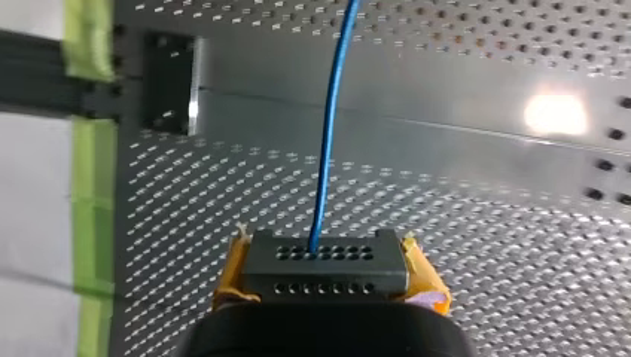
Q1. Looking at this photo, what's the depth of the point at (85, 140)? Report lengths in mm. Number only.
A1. 492

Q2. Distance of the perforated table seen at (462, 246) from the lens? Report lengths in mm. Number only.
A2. 474

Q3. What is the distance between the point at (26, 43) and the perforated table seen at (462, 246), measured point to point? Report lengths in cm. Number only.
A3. 50.8

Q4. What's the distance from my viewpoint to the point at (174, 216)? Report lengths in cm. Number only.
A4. 50.4

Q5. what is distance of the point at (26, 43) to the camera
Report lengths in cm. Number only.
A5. 47.4

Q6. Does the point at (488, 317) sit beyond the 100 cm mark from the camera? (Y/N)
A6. N

